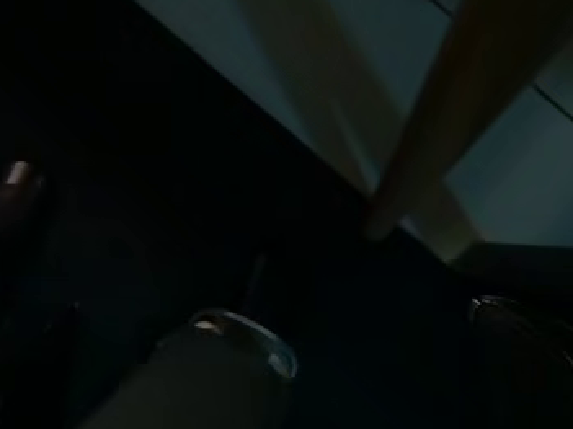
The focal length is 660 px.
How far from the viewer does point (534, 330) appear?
96mm

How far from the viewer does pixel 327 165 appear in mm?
632

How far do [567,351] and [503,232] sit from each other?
56.9 centimetres

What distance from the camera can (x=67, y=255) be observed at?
61.5 centimetres

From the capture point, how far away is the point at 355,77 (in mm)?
631

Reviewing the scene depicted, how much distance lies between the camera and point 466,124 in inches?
12.86

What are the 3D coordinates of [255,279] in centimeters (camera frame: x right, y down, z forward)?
(-3.0, 6.1, 62.3)

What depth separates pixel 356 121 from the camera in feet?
2.067

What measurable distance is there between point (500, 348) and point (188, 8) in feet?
1.922

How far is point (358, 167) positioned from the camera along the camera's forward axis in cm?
63.0

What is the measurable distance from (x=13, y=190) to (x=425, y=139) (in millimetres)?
416

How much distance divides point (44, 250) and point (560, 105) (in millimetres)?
499

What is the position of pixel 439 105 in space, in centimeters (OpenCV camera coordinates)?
(7.0, -5.1, 31.5)

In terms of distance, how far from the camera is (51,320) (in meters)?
0.094
